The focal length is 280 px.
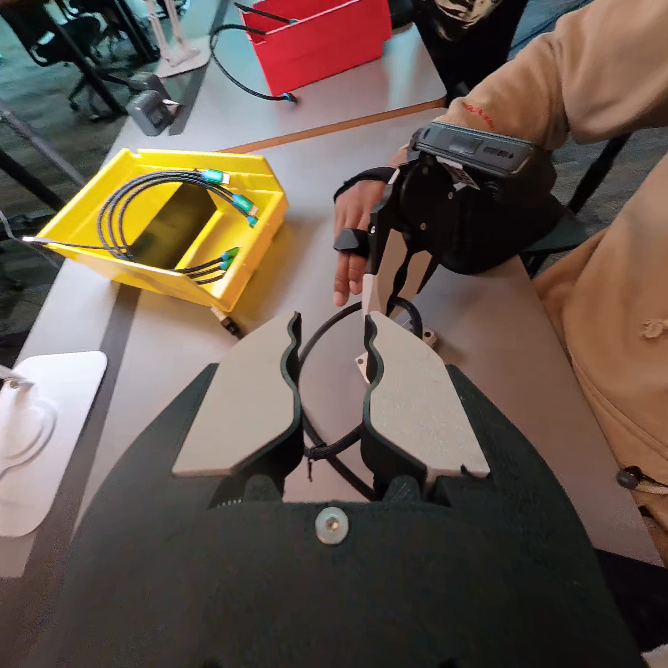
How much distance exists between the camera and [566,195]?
127.5 cm

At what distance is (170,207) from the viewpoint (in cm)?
41.9

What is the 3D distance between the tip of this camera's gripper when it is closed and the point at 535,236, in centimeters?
35.7

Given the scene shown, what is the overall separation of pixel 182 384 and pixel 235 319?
0.110 metres

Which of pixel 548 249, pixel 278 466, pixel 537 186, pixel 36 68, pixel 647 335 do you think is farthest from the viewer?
pixel 36 68

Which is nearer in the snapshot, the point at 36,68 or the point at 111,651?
the point at 111,651

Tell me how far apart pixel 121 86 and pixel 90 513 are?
4.221 m

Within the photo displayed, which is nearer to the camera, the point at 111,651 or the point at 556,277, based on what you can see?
the point at 111,651

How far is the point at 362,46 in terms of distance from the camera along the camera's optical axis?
2.004 feet

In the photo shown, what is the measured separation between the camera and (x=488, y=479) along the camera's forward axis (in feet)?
0.201

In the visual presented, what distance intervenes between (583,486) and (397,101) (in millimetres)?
669

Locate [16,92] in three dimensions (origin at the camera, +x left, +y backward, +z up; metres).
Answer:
(3.761, -3.320, 2.858)

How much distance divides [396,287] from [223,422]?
0.735 ft

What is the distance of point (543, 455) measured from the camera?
0.265 meters

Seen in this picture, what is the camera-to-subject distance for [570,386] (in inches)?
11.29

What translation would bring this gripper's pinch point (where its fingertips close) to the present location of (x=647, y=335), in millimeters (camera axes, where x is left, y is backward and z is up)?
(-266, -94, -10)

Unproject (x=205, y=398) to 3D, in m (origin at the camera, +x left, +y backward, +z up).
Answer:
(0.037, -0.080, -0.018)

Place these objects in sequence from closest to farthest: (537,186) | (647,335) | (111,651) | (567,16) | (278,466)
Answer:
(111,651) → (278,466) → (537,186) → (647,335) → (567,16)

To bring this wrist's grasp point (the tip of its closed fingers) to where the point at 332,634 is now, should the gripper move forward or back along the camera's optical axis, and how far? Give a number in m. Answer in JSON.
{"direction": "back", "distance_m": 0.105}

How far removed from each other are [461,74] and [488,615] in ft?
3.687

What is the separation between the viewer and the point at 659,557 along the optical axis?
221 mm

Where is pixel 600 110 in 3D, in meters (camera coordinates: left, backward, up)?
(-0.274, -0.288, 0.229)

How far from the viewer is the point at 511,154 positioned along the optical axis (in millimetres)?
177

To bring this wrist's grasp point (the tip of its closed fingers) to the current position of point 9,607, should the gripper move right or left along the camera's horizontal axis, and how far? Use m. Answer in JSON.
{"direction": "left", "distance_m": 0.335}

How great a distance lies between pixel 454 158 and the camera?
20.9 cm

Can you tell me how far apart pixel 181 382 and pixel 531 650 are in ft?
1.331

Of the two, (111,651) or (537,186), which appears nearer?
(111,651)
